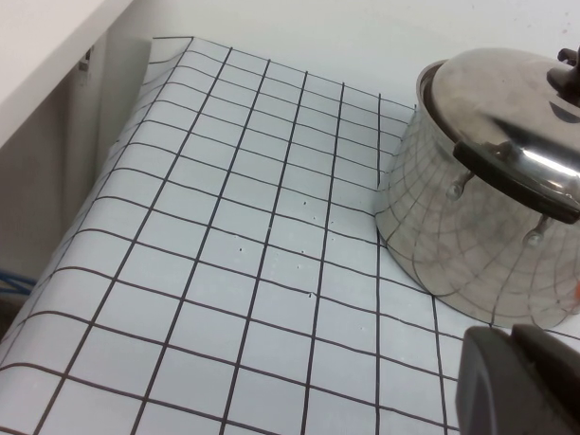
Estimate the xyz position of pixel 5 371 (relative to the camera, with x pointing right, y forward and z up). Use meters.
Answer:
(-0.161, 0.324, -0.087)

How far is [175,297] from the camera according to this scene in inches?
15.33

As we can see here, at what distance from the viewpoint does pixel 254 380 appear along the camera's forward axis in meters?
0.358

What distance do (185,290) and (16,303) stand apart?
652 mm

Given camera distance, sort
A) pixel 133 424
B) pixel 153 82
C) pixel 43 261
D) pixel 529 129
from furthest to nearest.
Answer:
pixel 43 261 → pixel 153 82 → pixel 529 129 → pixel 133 424

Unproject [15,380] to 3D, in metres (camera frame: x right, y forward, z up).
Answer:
(-0.153, 0.318, -0.091)

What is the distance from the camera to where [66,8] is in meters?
0.546

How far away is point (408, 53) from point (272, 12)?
164 millimetres

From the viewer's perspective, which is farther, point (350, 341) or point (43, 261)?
point (43, 261)

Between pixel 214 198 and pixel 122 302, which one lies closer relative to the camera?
pixel 122 302

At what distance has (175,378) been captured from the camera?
0.343 meters

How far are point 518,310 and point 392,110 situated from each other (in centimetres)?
31.0

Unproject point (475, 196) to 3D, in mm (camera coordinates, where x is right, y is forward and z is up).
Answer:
(132, 412, 15)

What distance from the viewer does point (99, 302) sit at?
36.9cm

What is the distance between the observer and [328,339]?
15.66 inches

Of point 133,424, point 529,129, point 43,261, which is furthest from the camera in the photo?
point 43,261

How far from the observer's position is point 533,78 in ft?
1.443

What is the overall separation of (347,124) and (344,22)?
0.125 metres

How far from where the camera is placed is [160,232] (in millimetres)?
430

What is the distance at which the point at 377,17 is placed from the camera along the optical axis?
650 millimetres

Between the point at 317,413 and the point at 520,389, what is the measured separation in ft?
0.934

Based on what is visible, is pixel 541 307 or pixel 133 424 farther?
pixel 541 307

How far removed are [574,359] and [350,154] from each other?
0.495m
